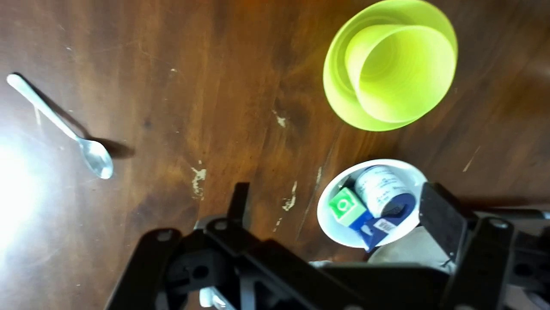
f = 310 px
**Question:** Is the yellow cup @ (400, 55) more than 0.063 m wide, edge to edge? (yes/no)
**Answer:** yes

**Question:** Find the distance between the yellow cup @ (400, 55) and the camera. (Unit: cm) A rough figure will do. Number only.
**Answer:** 31

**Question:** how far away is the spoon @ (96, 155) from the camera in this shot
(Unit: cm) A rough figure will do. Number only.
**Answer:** 36

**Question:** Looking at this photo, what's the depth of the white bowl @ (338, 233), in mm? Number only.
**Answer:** 396

